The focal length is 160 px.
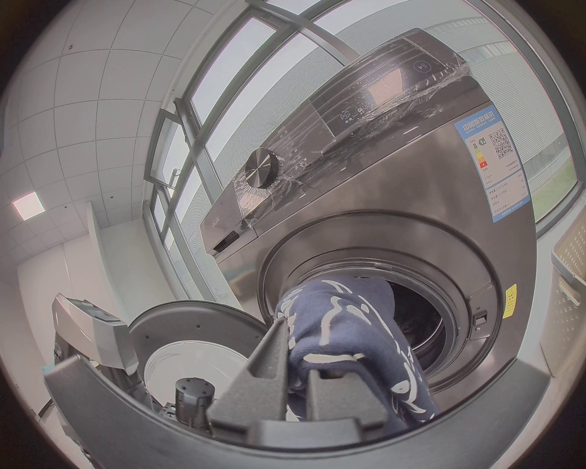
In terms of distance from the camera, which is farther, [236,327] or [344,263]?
[236,327]

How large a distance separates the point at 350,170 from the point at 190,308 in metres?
0.38

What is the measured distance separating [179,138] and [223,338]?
95.43 inches

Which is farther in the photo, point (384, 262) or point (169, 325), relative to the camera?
point (169, 325)

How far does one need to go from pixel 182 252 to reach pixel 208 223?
2.58 m

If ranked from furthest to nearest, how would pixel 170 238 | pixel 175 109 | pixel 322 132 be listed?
pixel 170 238 → pixel 175 109 → pixel 322 132

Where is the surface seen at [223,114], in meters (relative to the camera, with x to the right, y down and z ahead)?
(-0.688, -1.166, 1.246)

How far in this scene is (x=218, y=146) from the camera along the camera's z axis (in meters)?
1.39

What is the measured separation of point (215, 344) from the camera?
0.28 m

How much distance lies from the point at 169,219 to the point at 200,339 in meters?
2.94

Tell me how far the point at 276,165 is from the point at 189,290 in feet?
11.23

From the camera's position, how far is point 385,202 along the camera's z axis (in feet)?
0.52

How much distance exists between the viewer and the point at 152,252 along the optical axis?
2.83m

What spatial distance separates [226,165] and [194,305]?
4.700 ft

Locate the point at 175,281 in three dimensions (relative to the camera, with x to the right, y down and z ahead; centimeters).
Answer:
(-262.4, 105.3, 292.4)

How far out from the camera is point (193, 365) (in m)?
0.23

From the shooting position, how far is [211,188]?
1381 mm

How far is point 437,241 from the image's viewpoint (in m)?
0.14

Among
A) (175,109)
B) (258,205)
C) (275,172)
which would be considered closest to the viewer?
(275,172)

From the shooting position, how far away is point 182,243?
92.65 inches

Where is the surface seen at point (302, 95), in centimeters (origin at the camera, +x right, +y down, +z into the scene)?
(5.5, -90.2, 82.6)

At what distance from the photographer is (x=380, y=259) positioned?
0.614 feet

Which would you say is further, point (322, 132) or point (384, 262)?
point (384, 262)
